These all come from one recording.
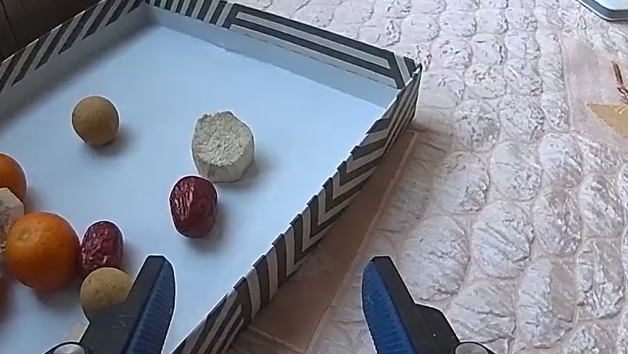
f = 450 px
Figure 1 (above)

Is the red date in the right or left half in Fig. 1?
left
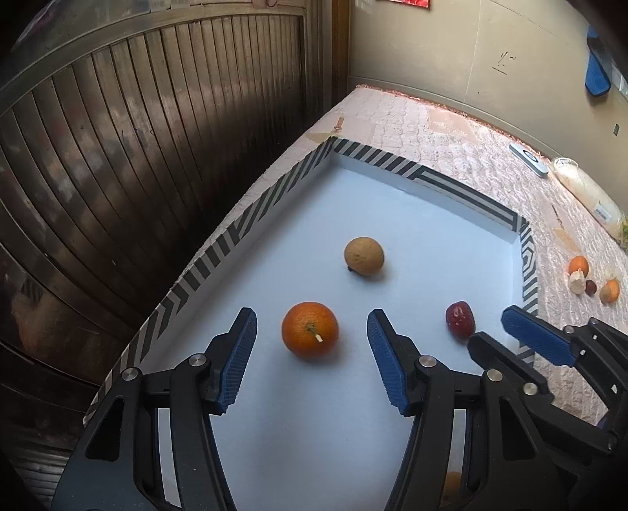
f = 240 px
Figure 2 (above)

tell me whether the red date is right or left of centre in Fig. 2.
right
